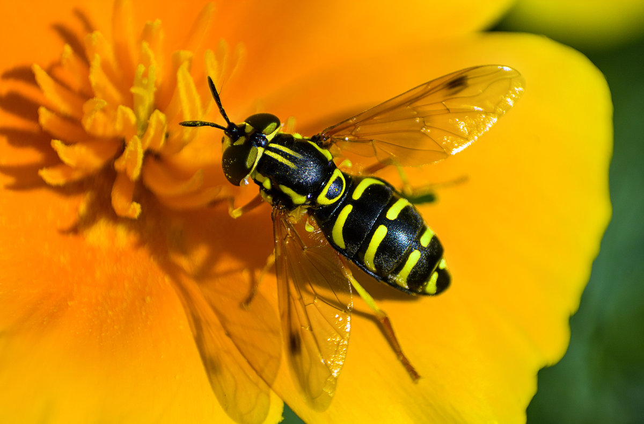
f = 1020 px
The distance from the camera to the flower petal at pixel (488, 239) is 0.051m.
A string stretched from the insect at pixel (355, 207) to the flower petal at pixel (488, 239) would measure 0.008m.
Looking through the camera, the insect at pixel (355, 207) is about 0.048m away.
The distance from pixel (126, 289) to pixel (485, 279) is 0.018m.
